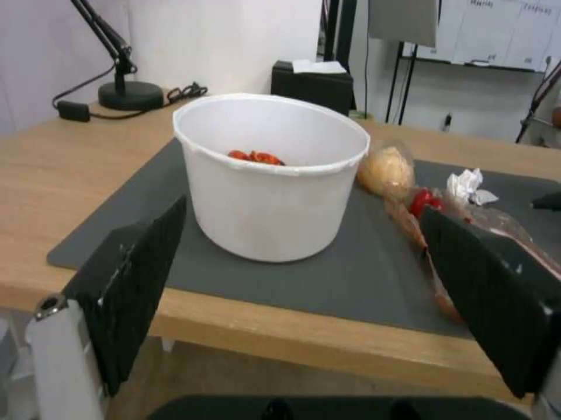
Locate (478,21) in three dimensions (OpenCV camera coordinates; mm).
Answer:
(1715, -1224, 2429)

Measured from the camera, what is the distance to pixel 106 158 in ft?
1.414

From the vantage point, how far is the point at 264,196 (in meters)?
0.248

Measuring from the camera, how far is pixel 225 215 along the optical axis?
270mm

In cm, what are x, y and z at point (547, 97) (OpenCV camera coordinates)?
(167.2, -53.0, 176.2)

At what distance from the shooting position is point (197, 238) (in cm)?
31.1

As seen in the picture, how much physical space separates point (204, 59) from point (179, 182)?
1.776ft

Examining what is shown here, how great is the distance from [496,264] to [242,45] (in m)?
0.829

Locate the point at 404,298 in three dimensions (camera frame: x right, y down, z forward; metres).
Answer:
(0.122, 0.066, 0.277)

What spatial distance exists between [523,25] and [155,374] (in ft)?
11.020

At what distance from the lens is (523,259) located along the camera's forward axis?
0.270 ft

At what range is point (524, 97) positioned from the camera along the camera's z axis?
8.862 feet

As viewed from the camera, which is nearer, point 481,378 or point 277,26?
point 481,378

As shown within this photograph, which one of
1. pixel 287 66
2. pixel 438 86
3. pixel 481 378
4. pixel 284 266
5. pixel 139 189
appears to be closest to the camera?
pixel 481 378

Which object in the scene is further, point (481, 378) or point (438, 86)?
point (438, 86)

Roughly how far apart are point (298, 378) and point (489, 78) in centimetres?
287.1

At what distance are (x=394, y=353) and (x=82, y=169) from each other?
43.4 centimetres

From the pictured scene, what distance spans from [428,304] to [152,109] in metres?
0.618

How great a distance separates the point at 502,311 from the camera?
8.0 centimetres

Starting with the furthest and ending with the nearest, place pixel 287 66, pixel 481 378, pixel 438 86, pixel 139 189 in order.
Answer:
pixel 438 86 > pixel 287 66 > pixel 139 189 > pixel 481 378

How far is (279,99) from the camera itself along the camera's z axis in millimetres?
423

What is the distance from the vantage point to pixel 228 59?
824 millimetres
